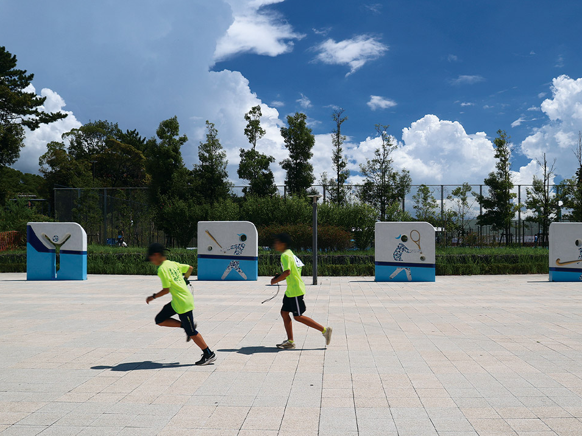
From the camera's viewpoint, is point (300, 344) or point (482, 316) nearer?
point (300, 344)

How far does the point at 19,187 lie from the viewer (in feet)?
131

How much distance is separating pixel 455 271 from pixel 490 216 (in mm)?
7921

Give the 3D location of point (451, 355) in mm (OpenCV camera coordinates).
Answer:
(2058, 1772, 5769)

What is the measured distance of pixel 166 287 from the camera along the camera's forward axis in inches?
214

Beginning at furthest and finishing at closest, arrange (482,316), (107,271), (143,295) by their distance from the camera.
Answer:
(107,271) > (143,295) > (482,316)

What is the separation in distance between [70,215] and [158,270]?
79.2ft

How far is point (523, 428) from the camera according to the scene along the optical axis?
3524 mm

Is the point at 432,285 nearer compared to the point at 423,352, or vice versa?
the point at 423,352

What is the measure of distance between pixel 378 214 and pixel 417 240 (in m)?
7.72

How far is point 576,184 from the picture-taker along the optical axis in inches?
983

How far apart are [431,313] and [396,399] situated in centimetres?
505

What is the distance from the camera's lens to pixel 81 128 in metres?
54.0

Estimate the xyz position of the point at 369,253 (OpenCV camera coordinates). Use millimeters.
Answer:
(3285, 1486, 18922)

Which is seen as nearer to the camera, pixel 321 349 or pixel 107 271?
pixel 321 349

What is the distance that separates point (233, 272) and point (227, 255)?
24.6 inches

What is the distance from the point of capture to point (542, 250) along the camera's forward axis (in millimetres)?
20490

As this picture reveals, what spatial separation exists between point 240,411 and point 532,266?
17.6 m

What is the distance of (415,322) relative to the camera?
8.10 m

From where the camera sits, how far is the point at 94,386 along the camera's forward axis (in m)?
4.80

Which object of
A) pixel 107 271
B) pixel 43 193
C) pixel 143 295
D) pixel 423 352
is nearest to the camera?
pixel 423 352

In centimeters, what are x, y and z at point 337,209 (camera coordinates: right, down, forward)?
(223, -42, 2158)

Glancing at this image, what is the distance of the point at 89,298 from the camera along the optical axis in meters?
11.8
